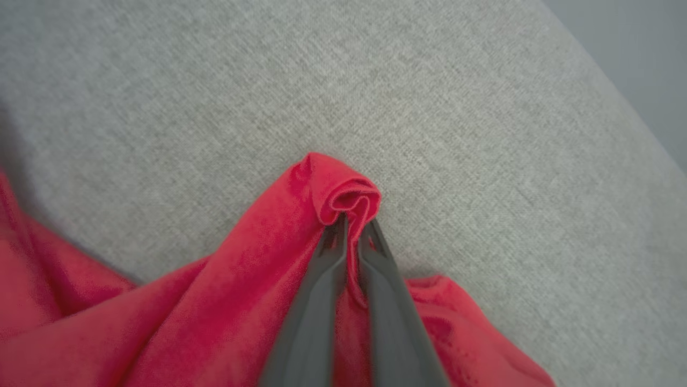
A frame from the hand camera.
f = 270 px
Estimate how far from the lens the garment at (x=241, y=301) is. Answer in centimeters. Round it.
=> 8
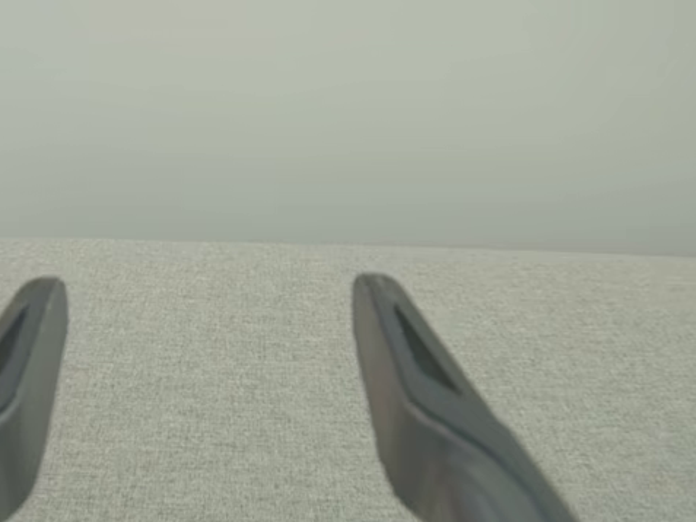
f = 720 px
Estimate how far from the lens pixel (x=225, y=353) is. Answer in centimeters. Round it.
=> 34
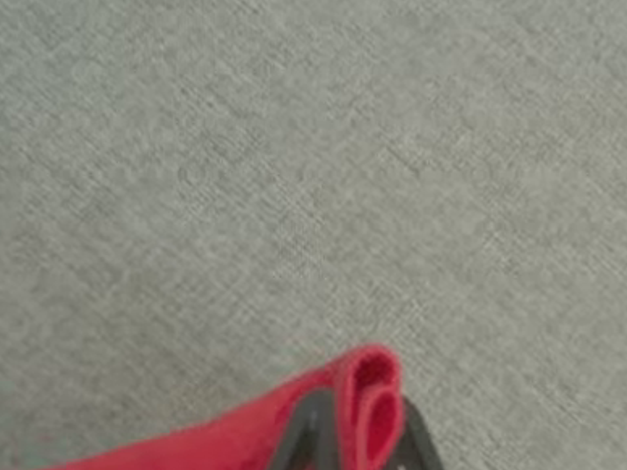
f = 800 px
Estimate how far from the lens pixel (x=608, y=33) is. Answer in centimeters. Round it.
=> 22
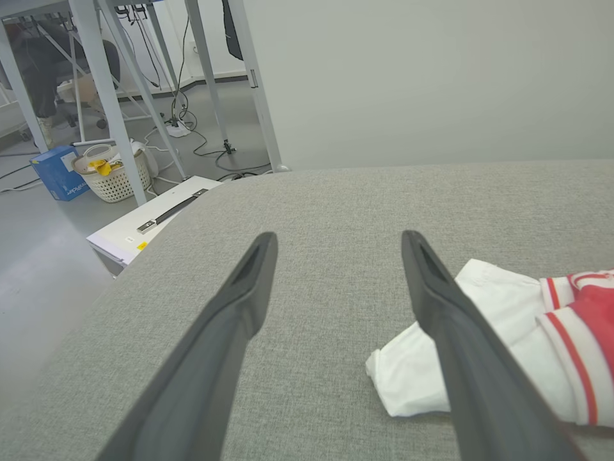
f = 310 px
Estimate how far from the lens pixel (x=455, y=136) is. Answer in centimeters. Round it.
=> 55
